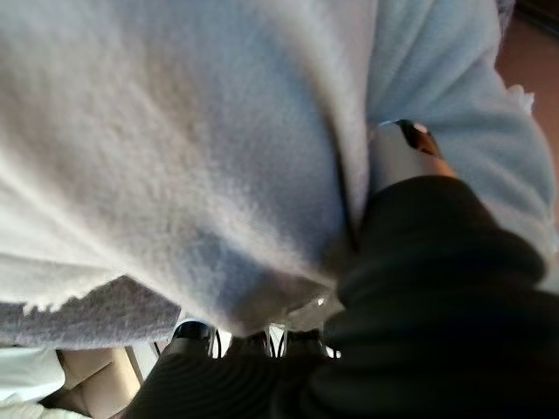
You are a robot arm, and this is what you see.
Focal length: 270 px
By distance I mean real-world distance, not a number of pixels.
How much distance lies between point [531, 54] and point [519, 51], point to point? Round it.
1 in
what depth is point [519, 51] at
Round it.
22 in
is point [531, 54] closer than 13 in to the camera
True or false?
false
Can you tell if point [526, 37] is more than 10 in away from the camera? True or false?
true
